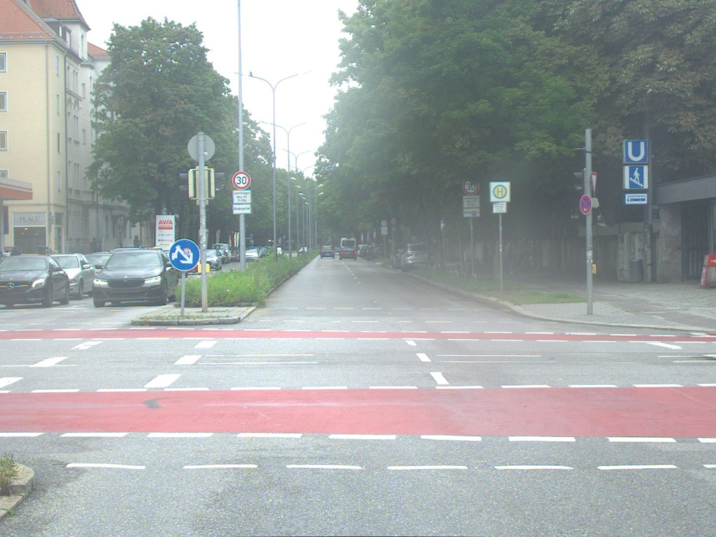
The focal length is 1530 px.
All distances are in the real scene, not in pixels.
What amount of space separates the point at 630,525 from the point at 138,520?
269 centimetres

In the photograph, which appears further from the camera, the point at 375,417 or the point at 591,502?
the point at 375,417

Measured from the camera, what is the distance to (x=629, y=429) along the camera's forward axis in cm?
1231

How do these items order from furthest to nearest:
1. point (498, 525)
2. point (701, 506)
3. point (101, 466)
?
point (101, 466) > point (701, 506) > point (498, 525)

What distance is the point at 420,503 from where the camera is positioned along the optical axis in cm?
908

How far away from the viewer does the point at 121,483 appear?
962 cm

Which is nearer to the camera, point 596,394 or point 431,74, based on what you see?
point 596,394

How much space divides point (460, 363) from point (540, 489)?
383 inches

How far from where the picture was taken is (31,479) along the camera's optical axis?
9195 mm

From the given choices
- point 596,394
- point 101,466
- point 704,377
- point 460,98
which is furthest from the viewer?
point 460,98

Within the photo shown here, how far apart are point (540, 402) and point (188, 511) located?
20.5 feet

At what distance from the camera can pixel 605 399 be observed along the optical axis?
48.4 ft

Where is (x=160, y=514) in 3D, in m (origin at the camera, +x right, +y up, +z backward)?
(-1.10, -1.37, -8.56)

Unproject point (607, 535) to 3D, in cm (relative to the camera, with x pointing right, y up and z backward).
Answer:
(131, -139, -803)

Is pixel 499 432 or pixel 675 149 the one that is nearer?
pixel 499 432

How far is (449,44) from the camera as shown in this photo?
46.5m

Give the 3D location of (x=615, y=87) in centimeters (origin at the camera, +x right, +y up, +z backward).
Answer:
(804, 562, -4780)

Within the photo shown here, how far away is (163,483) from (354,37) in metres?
63.6

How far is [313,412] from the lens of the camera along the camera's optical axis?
13.7m

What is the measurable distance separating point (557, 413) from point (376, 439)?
2472 millimetres

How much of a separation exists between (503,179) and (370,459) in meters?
38.5

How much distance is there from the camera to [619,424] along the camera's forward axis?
12.7m

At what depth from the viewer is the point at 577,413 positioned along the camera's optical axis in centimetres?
1354
